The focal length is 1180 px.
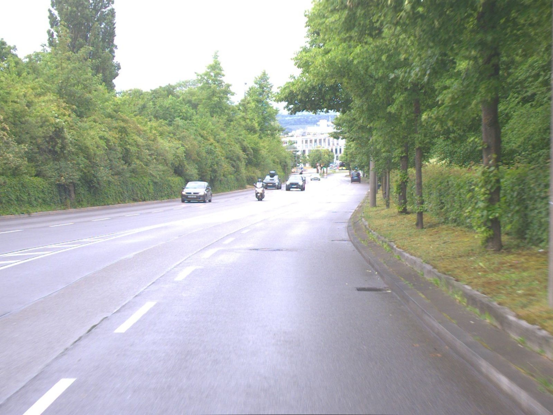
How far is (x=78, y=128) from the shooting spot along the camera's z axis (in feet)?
189

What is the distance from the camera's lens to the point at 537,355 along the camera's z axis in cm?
946

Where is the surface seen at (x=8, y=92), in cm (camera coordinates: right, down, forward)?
(-1163, -497, 5148)

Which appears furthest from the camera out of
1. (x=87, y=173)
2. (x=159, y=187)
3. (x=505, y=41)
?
(x=159, y=187)

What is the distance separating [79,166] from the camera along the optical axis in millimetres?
56657

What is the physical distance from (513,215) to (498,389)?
11.8 m

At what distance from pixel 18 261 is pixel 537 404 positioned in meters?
15.9

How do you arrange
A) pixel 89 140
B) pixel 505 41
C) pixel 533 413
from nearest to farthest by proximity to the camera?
pixel 533 413
pixel 505 41
pixel 89 140

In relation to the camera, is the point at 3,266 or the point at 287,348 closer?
the point at 287,348

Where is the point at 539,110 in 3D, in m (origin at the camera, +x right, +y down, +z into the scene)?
(7.26, -2.67, 32.66)

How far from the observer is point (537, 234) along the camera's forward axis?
1785 centimetres

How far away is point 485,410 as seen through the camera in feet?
26.4

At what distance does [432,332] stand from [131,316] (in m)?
3.53

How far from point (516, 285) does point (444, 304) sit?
85 centimetres

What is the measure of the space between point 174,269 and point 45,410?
12.9m

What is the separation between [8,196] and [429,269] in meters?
31.4

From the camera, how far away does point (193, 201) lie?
251 ft

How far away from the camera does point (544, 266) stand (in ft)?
49.8

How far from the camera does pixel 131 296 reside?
52.0 feet

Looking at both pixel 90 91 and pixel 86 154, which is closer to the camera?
pixel 86 154

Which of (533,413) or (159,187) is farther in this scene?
(159,187)

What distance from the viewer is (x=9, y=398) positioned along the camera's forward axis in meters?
8.39

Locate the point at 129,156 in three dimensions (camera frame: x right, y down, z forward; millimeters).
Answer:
(-8969, -3066, 72346)
